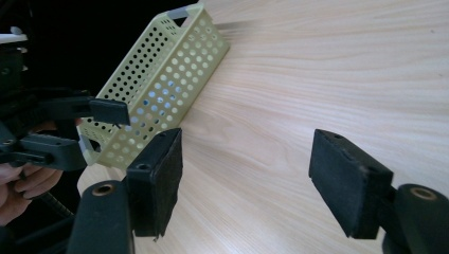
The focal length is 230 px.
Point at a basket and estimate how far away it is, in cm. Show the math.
Location: (164, 71)
Edges: (99, 163), (206, 14)
Span in the image = √((206 − 99)² + (163 − 14)²) = 183 px
True span ≈ 27.1 cm
Depth = focal length × true span ÷ span in the image = 230 × 27.1 ÷ 183 = 34.1 cm
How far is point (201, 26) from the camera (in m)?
0.36
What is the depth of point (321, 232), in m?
0.18
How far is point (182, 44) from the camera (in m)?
0.34
